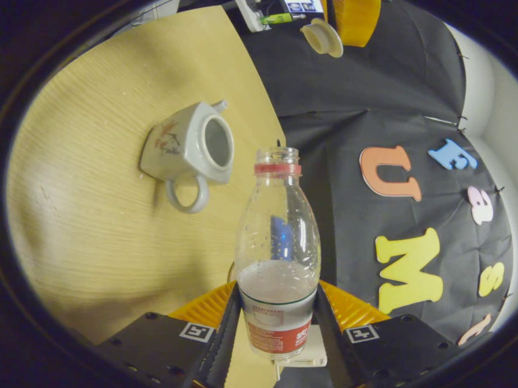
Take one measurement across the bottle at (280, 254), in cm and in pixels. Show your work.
Physical span ≈ 5.2 cm
Edge pixels: (235, 254), (320, 254)
Apparent span = 320 − 235 = 85 px
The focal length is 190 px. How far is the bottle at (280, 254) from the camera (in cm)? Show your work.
Distance = focal length × physical span / apparent span = 190 × 5.2 / 85 = 11.6 cm
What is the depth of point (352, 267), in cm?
62.1
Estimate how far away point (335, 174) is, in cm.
70.0
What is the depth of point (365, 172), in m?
0.67
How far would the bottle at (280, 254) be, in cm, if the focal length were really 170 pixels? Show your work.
Distance = focal length × physical span / apparent span = 170 × 5.2 / 85 = 10.4 cm
